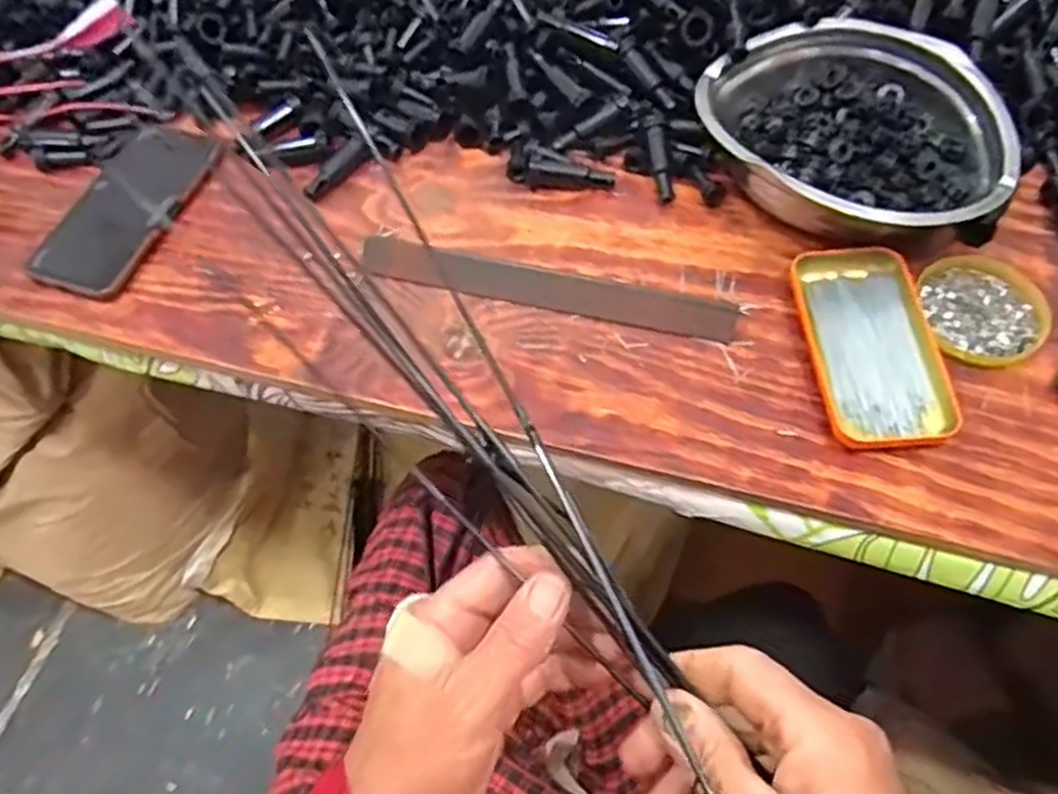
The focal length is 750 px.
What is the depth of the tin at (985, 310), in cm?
50.5
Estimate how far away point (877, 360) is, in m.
0.475
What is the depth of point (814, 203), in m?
0.528
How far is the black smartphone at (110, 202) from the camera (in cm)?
57.1
